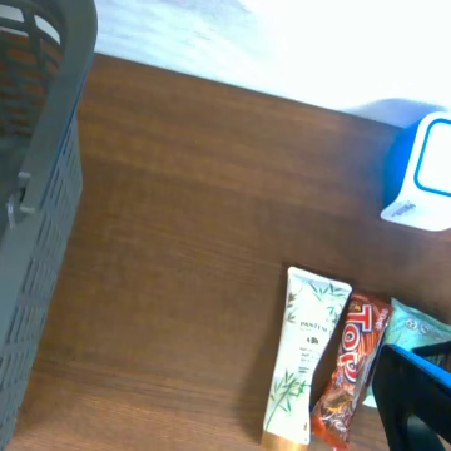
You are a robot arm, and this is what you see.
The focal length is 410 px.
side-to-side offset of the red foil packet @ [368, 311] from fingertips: 223 mm right
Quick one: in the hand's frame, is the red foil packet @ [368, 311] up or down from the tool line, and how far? 225 mm down
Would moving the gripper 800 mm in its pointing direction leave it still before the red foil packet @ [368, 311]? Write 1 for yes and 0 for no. 0
